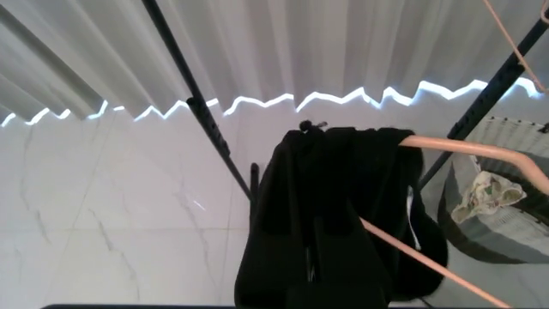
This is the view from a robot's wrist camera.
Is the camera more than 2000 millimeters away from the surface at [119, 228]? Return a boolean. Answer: false
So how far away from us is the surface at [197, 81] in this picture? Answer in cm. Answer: 140.3 centimeters
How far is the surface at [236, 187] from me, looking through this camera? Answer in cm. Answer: 133.7 centimeters
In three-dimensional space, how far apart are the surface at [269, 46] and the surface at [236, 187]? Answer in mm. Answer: 666 millimeters
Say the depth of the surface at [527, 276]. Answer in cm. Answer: 102.1 centimeters
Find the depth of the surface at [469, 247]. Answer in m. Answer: 1.011 meters
